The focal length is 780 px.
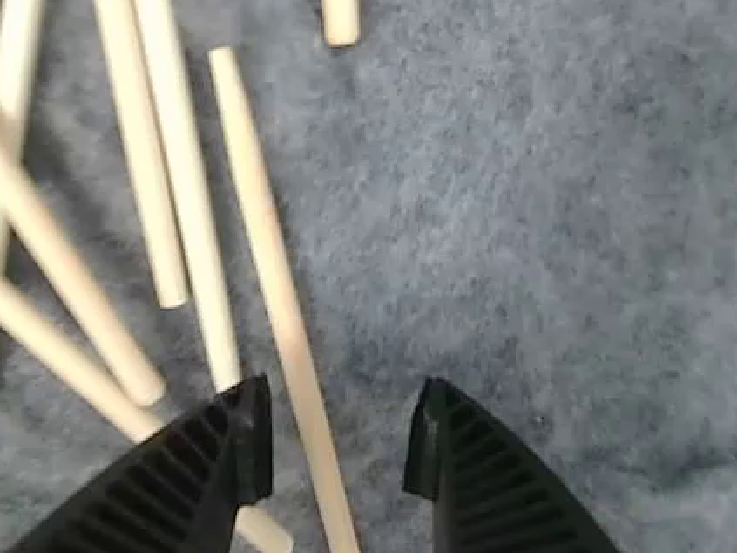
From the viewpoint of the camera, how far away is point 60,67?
12.7cm

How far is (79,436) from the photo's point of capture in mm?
144

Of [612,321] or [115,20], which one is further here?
[612,321]

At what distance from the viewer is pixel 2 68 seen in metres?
0.120

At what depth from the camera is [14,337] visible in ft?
0.446

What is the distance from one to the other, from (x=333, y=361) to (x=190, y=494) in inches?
2.08

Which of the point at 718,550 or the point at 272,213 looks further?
the point at 718,550

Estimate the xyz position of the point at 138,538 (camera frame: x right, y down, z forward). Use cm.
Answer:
(-2.7, 3.1, 9.2)

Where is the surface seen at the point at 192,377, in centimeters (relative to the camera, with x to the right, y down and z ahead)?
(-3.3, 1.9, 14.5)

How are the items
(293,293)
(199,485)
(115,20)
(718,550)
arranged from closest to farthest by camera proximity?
1. (199,485)
2. (115,20)
3. (293,293)
4. (718,550)

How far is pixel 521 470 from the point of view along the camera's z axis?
10.6 centimetres

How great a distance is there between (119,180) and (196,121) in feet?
0.055

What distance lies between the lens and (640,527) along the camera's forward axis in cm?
17.5

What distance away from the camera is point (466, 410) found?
119 mm

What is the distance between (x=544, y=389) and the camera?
16.2 centimetres

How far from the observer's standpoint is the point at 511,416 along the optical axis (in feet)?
0.534

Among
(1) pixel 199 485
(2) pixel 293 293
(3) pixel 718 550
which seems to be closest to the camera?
(1) pixel 199 485

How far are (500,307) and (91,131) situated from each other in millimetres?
83

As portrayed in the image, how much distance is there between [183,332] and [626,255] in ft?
0.287

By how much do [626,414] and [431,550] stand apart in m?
0.050

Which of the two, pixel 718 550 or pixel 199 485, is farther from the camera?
pixel 718 550

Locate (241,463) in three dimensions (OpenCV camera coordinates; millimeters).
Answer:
(-18, 27, 111)
